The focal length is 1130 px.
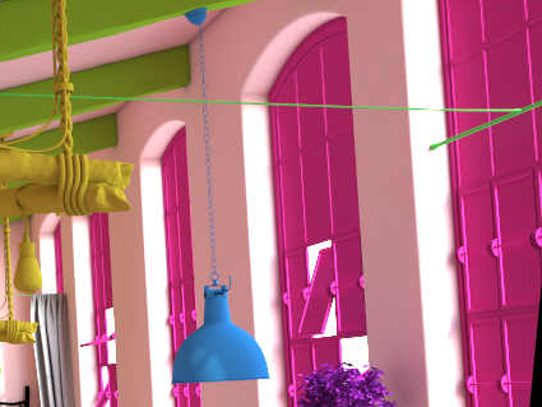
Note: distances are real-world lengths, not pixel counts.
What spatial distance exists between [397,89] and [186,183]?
3.74 meters

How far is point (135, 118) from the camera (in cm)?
958

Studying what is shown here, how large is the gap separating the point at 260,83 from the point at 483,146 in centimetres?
239

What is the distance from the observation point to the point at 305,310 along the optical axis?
6.87 metres

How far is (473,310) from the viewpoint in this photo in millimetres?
5277

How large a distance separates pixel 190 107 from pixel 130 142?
159cm

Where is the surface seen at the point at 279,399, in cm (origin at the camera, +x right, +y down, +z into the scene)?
(6, 124, 715)

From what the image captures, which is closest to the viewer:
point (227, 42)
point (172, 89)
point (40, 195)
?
point (40, 195)

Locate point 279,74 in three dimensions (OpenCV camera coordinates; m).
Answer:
(0.05, -0.80, 7.30)

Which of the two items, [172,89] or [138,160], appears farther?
[138,160]

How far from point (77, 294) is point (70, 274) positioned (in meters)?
0.27

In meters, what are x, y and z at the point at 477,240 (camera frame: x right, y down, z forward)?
(0.93, 0.17, 5.28)

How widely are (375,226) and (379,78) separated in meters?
0.72

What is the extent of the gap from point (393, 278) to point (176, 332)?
4.05 metres

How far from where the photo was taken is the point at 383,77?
5.65 m

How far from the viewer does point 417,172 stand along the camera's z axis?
540cm

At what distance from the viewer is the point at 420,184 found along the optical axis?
540cm

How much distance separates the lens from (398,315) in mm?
5487

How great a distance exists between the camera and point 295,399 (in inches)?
279

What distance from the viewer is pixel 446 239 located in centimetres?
541

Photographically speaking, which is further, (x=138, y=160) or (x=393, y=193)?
(x=138, y=160)

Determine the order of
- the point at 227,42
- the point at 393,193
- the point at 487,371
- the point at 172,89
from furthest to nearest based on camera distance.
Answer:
the point at 172,89 → the point at 227,42 → the point at 393,193 → the point at 487,371

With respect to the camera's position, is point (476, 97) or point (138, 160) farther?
point (138, 160)
